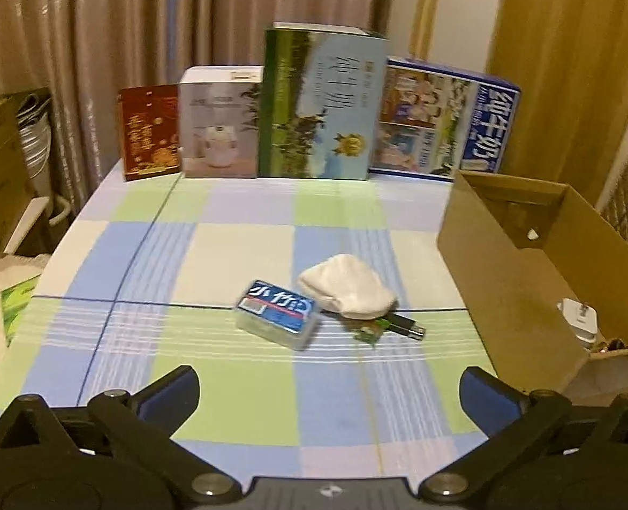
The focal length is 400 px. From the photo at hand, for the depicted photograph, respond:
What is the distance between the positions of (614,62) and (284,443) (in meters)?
1.098

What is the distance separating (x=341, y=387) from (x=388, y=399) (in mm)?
49

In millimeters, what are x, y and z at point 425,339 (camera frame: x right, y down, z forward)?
(130, 98, 448)

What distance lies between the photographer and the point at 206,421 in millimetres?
338

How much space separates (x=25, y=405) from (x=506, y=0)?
3.033 ft

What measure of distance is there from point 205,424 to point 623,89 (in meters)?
1.179

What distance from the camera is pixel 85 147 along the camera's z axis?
1496 millimetres

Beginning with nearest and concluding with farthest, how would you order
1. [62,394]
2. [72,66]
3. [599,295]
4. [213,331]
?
[62,394], [213,331], [599,295], [72,66]

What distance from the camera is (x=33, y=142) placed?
1.187 meters

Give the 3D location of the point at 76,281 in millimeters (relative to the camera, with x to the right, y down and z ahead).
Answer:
(-316, 31, 464)

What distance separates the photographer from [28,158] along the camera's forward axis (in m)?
1.190

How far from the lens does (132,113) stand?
605 millimetres

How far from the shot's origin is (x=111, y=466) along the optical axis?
58 mm

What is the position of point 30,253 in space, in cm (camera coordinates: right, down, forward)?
(-98.6, -1.8, 113.5)

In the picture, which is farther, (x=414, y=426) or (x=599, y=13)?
(x=599, y=13)

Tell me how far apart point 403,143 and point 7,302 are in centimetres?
86.0

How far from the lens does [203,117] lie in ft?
2.065

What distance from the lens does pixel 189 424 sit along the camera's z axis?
334mm

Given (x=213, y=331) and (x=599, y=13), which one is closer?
(x=213, y=331)

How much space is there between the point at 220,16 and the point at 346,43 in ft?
3.291

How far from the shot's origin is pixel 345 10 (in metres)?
1.346

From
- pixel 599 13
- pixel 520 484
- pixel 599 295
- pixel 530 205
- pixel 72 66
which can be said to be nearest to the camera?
pixel 520 484
